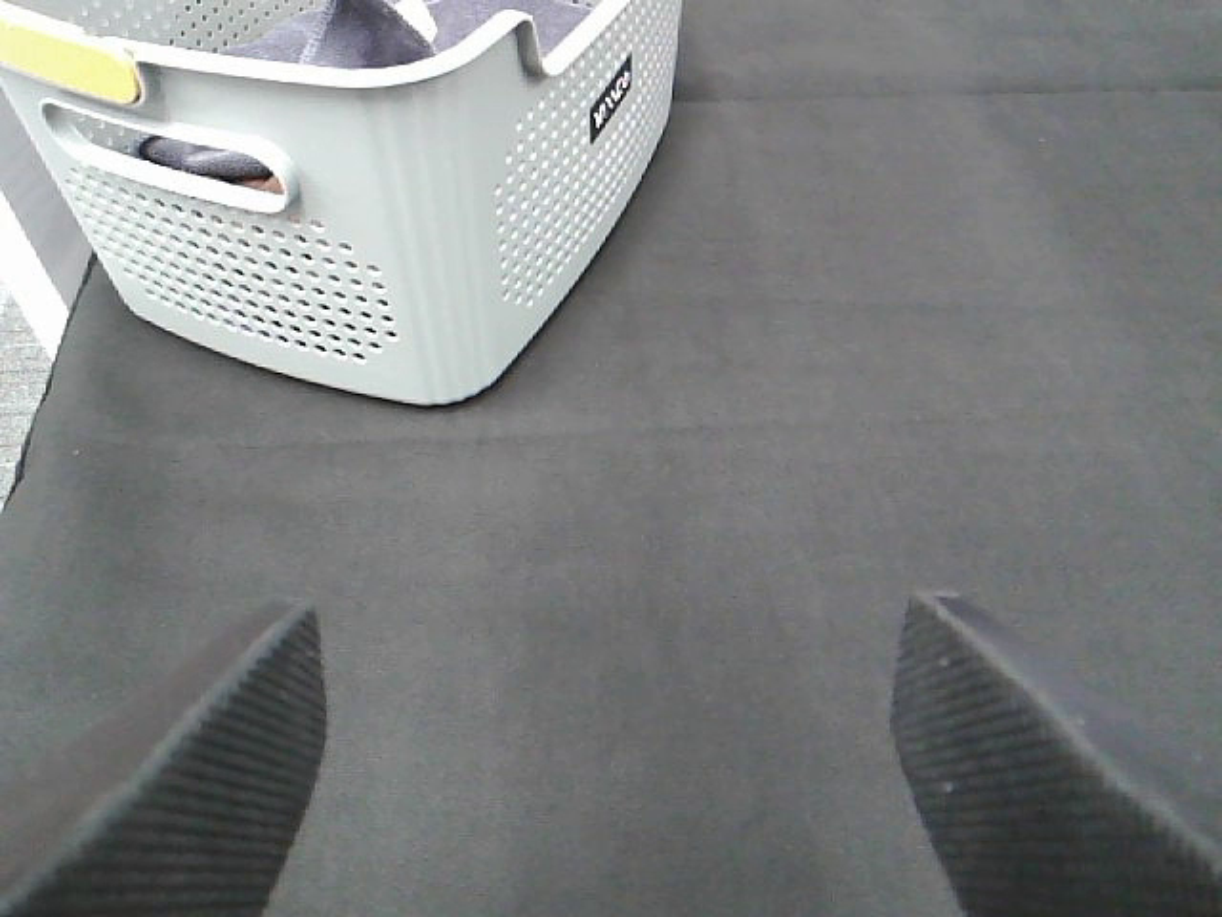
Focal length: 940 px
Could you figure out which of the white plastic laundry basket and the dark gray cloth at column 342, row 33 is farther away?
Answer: dark gray cloth
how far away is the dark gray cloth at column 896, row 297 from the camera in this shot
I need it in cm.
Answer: 54.8
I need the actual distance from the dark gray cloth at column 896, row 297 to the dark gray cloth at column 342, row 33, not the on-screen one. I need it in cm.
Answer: 35.4
